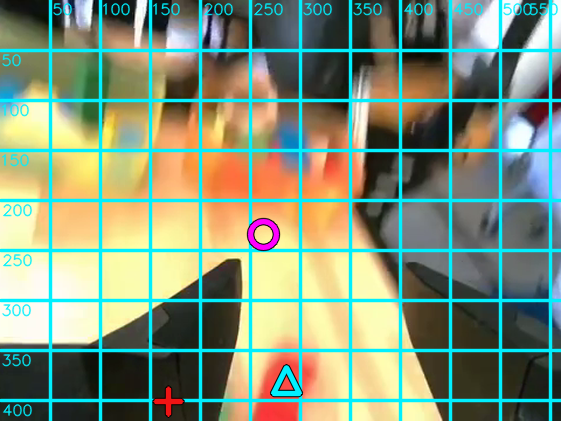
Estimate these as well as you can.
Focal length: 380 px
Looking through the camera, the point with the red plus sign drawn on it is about 0.057 meters away.
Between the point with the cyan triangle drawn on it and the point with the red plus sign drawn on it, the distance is 0.215 meters.
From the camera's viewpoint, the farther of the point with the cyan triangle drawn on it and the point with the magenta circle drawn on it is the point with the magenta circle drawn on it.
